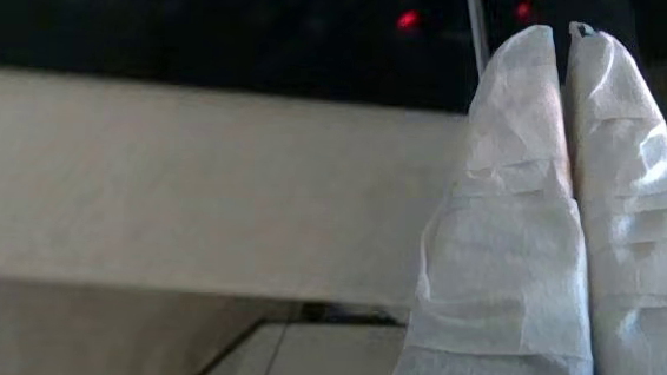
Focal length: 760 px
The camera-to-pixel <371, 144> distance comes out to 39.9 centimeters.
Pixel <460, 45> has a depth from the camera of 39.6 centimeters.
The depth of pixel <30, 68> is 41.8 centimeters.
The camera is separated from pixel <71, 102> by 41.5 centimeters.
